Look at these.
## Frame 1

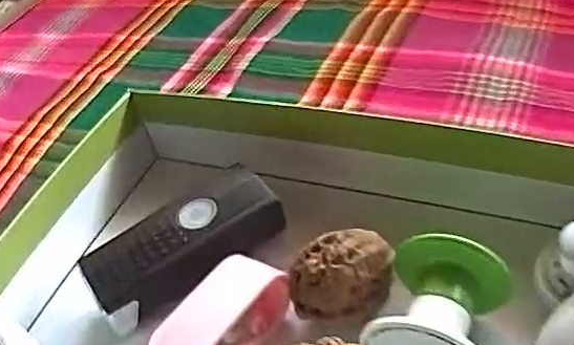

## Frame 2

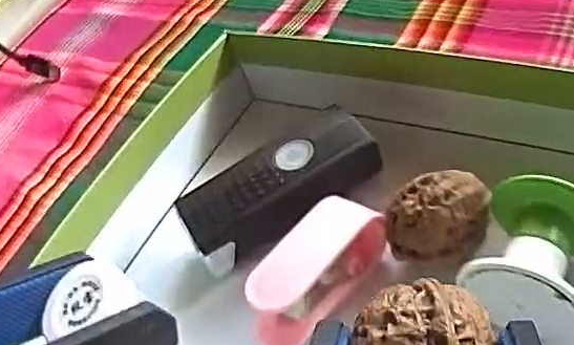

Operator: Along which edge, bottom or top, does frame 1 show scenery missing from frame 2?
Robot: Top
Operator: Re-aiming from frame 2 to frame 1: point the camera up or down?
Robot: Up
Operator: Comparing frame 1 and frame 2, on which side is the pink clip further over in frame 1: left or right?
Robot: Left
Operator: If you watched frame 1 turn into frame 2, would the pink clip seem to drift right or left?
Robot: Right
